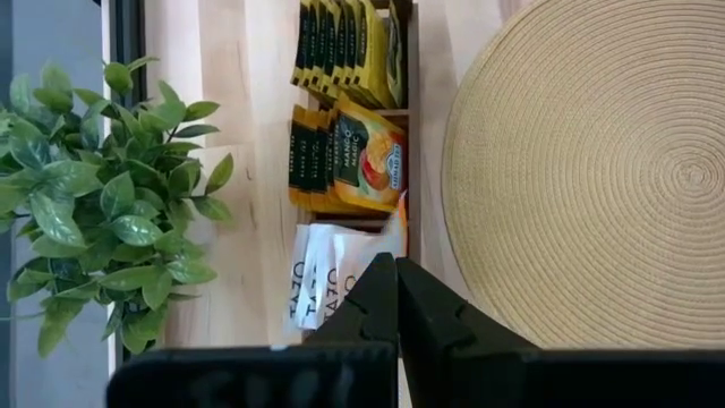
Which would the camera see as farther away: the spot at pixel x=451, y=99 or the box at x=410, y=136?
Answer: The spot at pixel x=451, y=99
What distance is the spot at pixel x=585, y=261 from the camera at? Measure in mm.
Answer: 274 millimeters
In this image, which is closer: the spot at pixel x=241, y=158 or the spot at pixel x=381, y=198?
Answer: The spot at pixel x=381, y=198
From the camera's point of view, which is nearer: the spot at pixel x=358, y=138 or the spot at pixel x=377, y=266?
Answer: The spot at pixel x=377, y=266
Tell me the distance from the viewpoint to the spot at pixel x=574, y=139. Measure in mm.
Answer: 286 millimeters
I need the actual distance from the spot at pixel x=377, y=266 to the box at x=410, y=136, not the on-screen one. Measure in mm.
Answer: 174 millimeters
